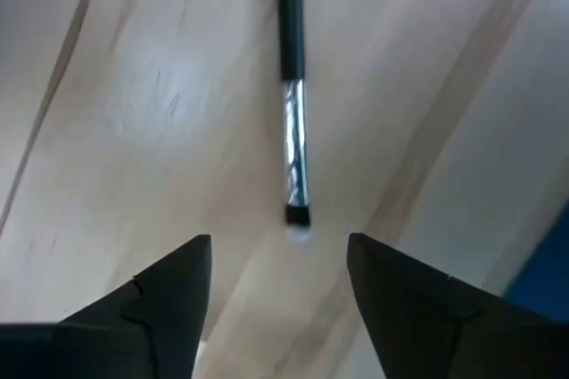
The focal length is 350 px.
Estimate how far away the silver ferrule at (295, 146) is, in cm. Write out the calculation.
Physical span ≈ 4.2 cm
Edges: (293, 80), (298, 206)
Apparent span = √((298 − 293)² + (206 − 80)²) = 126 px
Distance = focal length × physical span / apparent span = 350 × 4.2 / 126 = 11.7 cm
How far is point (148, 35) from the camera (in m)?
0.113
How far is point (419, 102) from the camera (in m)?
0.122
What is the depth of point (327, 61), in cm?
11.7
